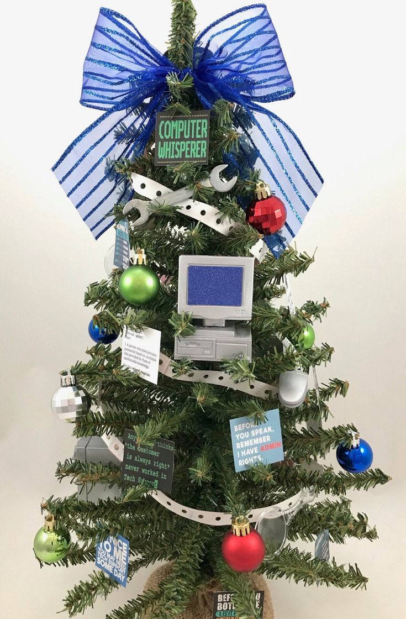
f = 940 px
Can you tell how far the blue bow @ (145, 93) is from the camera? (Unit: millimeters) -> The depth is 734 mm.
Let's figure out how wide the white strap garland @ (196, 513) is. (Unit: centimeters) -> Roughly 0.9 cm.
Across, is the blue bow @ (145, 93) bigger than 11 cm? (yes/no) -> yes
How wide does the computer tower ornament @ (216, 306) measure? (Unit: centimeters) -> 5.6 cm
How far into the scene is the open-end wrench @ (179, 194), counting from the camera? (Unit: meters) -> 0.711 m.
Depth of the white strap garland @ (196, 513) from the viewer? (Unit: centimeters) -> That's 75.3 cm.
